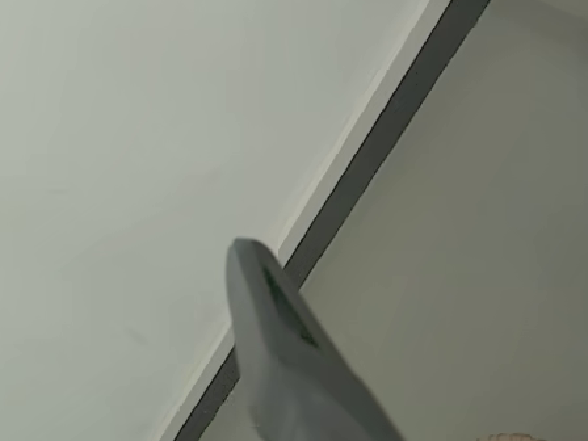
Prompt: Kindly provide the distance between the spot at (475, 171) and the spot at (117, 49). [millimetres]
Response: Around 389 millimeters.

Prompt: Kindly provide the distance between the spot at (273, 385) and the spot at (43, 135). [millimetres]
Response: Around 658 millimeters.

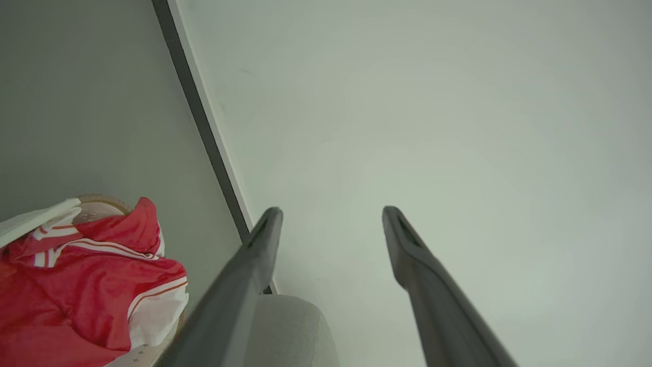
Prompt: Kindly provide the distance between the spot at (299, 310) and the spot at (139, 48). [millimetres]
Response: Around 768 millimeters.

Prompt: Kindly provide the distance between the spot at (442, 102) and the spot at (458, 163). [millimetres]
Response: Around 180 millimeters.

